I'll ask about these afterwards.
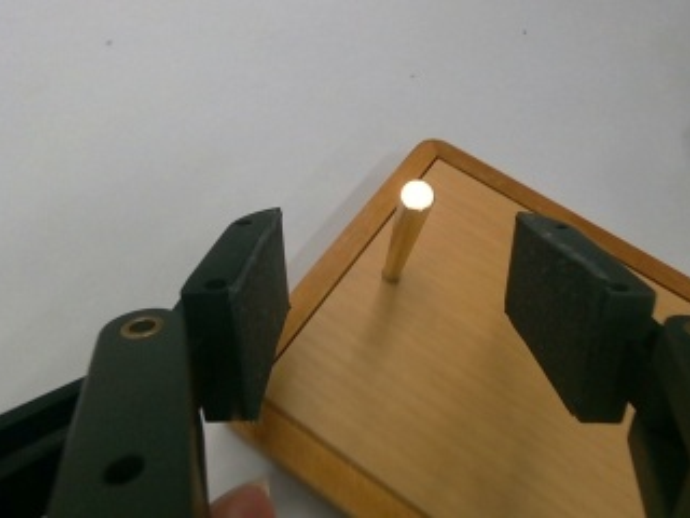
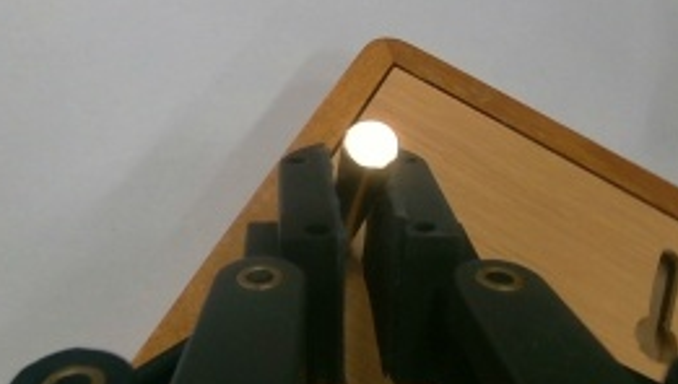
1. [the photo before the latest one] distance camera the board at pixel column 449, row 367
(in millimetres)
approximately 127 millimeters
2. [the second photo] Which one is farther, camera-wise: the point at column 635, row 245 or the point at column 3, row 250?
the point at column 635, row 245
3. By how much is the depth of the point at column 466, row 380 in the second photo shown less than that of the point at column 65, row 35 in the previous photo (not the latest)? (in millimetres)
137 millimeters
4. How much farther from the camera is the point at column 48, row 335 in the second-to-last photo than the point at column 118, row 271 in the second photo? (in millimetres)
22 millimeters
